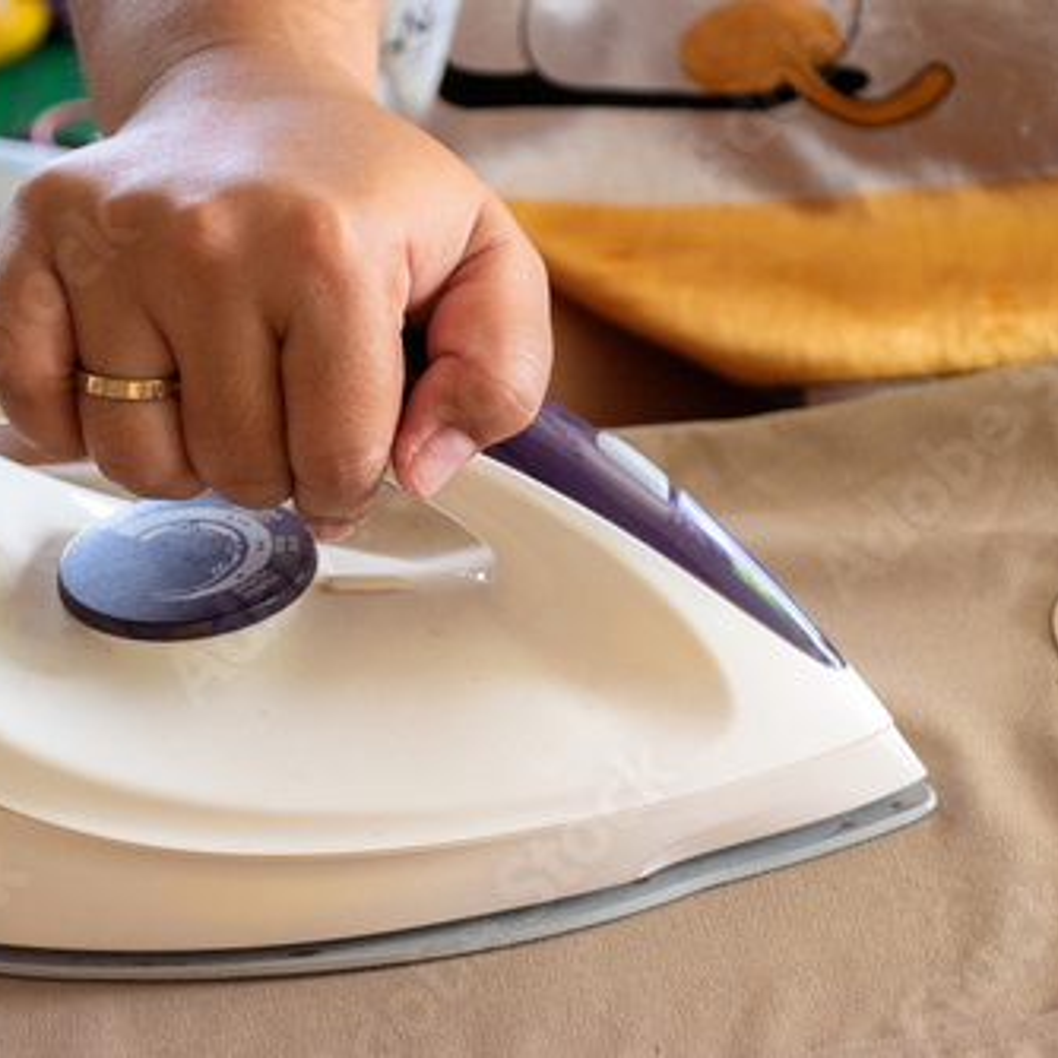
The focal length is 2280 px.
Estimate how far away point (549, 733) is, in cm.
49.5
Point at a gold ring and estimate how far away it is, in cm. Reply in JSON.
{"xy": [128, 384], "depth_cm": 43.3}
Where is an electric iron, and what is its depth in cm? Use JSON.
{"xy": [235, 688], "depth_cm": 50.2}
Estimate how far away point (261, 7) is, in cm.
48.4
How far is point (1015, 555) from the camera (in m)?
0.58
